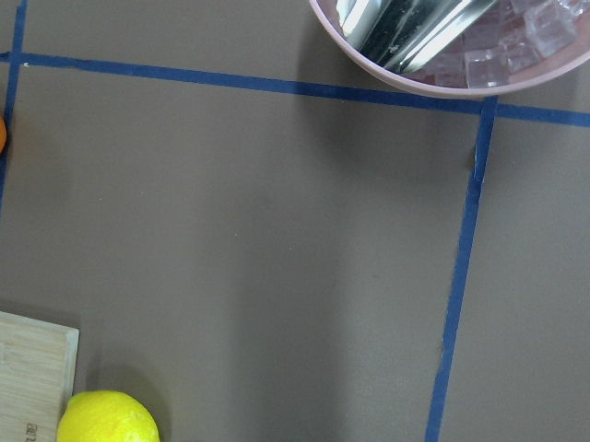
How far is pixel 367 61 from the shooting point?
23.4cm

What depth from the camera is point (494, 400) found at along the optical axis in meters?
0.326

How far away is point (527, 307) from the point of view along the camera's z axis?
0.320 metres

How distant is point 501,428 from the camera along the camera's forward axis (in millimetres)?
326

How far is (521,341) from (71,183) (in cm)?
39.1

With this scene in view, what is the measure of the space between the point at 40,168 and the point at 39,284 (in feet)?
0.338

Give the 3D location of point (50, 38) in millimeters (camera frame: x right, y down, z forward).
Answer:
(-215, -159, 372)

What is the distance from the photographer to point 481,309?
1.066ft

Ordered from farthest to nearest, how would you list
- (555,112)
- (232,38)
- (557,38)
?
(232,38) → (555,112) → (557,38)

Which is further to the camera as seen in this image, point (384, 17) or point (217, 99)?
point (217, 99)

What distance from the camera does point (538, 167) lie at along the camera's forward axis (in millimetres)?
315

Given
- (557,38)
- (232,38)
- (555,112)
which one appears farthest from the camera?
(232,38)

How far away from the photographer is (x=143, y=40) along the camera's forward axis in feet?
1.176

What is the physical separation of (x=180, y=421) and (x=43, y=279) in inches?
6.87

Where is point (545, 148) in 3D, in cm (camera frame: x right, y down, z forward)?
(18.4, -5.2, 31.4)

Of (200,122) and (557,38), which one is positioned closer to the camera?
(557,38)

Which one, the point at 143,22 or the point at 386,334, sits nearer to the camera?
the point at 386,334

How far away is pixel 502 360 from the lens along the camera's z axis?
324mm

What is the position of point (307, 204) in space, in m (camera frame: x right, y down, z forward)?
(0.009, -0.012, 0.342)

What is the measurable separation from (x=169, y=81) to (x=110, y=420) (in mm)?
274

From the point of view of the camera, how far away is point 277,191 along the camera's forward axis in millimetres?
346

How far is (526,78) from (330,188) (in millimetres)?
151

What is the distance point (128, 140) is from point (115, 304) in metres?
0.142
